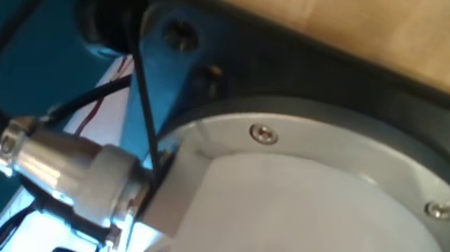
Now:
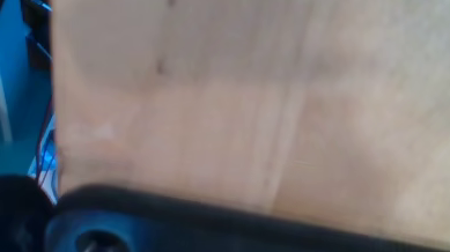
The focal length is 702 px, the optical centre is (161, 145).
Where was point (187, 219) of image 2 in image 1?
[244, 22]
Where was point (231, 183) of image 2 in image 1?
[280, 0]
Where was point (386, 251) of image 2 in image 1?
[377, 72]
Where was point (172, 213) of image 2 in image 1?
[234, 16]
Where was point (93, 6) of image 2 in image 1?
out of view
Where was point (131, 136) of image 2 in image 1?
out of view
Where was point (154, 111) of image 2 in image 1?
out of view
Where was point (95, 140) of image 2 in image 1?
out of view
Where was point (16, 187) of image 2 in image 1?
out of view
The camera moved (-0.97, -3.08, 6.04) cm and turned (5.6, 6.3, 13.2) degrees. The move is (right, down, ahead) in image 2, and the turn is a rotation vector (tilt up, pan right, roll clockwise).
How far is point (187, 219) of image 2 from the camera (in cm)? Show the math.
In image 1: (244, 22)
Lens distortion: small
Corrected for the turn = (244, 22) rotated by (-5.6, -6.3, -13.2) degrees = (145, 85)
Disparity in y = 85 − 219 = -134 px
Pixels from centre = 85 − 145 = -60 px
Depth = (focal length × move down − pixels from centre × move ahead) ÷ disparity = (702 × (-3.08) − (-60) × 6.04) ÷ (-134) = (-2162.16 − (-362.4)) ÷ (-134) = -1799.76 ÷ (-134) = 13.4 cm
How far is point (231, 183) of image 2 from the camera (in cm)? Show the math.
In image 1: (280, 0)
Lens distortion: small
Corrected for the turn = (280, 0) rotated by (-5.6, -6.3, -13.2) degrees = (174, 57)
Disparity in y = 57 − 183 = -126 px
Pixels from centre = 57 − 145 = -88 px
Depth = (focal length × move down − pixels from centre × move ahead) ÷ disparity = (702 × (-3.08) − (-88) × 6.04) ÷ (-126) = (-2162.16 − (-531.52)) ÷ (-126) = -1630.64 ÷ (-126) = 12.9 cm
